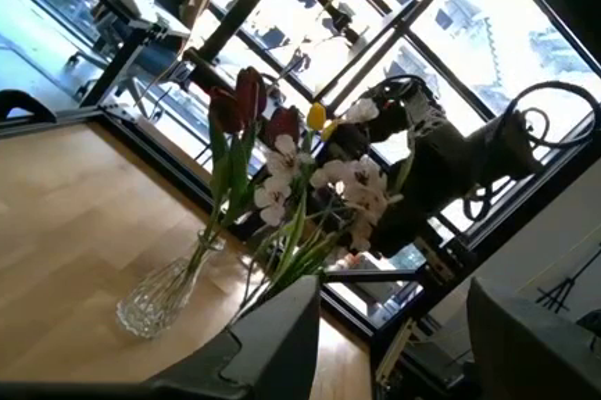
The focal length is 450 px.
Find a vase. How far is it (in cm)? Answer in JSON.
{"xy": [150, 309], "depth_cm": 57.1}
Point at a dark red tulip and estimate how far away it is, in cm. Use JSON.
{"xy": [249, 82], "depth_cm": 42.8}
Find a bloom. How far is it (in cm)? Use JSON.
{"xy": [286, 159], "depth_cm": 41.5}
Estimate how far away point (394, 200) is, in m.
0.399
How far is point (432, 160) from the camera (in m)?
0.403
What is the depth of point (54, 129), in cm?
72.0
